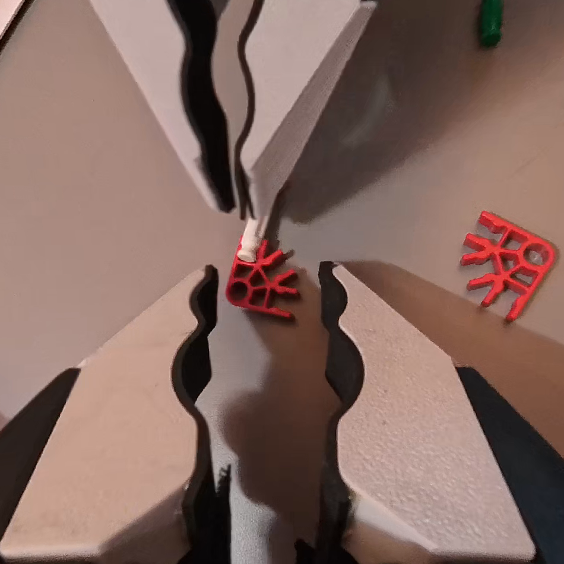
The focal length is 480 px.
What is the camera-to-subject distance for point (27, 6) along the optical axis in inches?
8.67

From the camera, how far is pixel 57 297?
0.579 ft

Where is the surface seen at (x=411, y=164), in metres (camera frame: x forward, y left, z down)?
(0.160, -0.042, -0.037)

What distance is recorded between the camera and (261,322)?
15.6 centimetres

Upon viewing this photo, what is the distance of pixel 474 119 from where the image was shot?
15.9 cm

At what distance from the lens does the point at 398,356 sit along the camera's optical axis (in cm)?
9.6

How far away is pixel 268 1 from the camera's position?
0.097 meters

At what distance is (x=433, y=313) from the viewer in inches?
5.73

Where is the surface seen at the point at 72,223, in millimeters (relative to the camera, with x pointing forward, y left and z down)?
(184, 81, -21)

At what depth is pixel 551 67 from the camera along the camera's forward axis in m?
0.158

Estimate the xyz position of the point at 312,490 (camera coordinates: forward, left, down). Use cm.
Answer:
(13.9, -0.9, 6.3)

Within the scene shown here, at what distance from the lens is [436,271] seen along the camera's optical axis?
0.487ft
